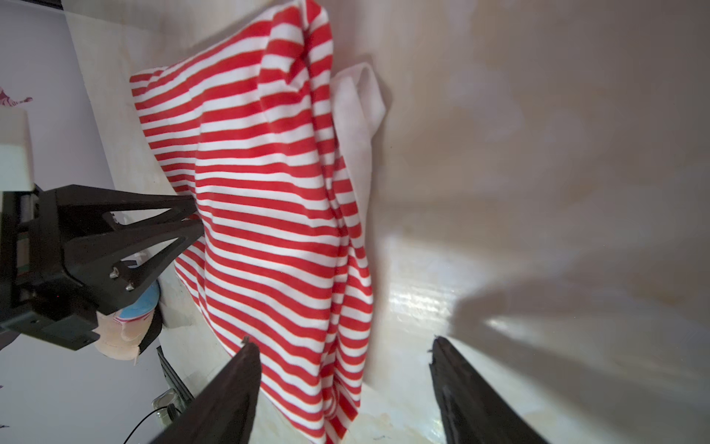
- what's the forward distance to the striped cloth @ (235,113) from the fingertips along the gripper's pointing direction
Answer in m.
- The striped cloth @ (235,113) is 0.075 metres ahead.
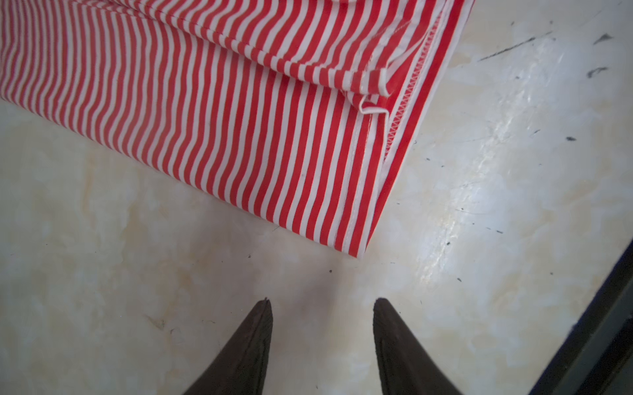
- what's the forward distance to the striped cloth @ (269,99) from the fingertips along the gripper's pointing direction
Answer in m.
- The striped cloth @ (269,99) is 0.089 metres ahead.
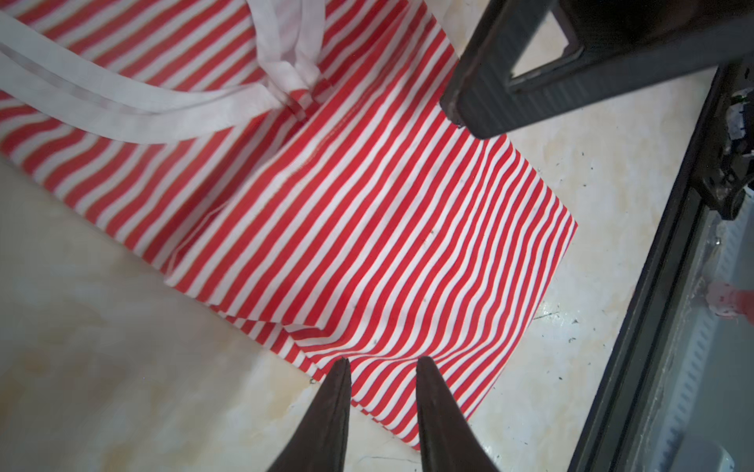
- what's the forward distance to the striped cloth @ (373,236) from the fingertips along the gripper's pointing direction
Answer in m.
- The striped cloth @ (373,236) is 0.066 metres ahead.
